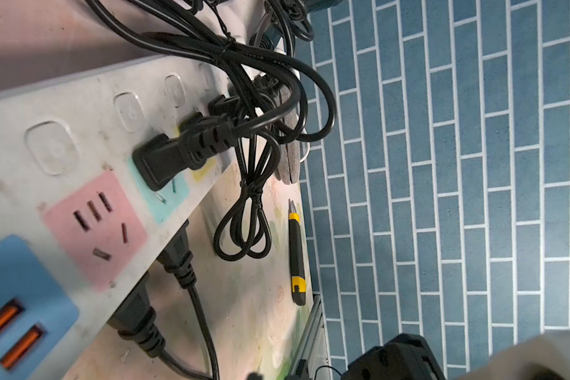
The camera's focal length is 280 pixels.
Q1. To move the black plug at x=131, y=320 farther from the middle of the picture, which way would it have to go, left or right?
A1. left

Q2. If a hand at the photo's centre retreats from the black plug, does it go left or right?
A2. right

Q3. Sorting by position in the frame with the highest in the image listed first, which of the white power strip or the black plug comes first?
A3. the white power strip

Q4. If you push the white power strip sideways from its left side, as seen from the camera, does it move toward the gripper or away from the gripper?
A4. toward the gripper

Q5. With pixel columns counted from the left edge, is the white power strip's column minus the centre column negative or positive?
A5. negative

